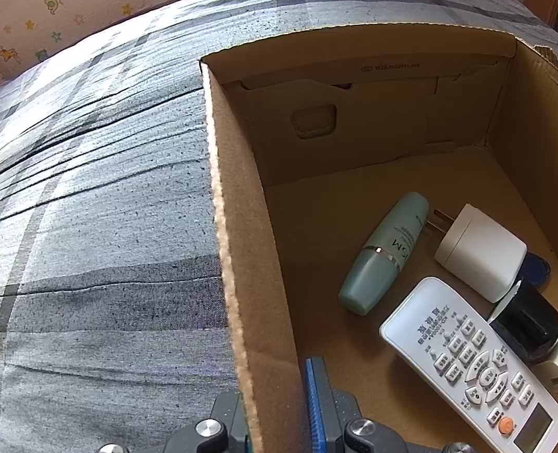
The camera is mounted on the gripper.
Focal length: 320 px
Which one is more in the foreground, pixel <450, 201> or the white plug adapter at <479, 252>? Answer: the white plug adapter at <479, 252>
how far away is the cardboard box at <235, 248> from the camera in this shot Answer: 8.9 centimeters
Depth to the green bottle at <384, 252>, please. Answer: 16.9 centimeters
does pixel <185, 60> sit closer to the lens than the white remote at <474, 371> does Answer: no
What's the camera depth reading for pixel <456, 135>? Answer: 22.8 centimeters
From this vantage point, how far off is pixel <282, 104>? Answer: 19.1 centimeters
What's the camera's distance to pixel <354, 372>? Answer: 15.8 centimeters
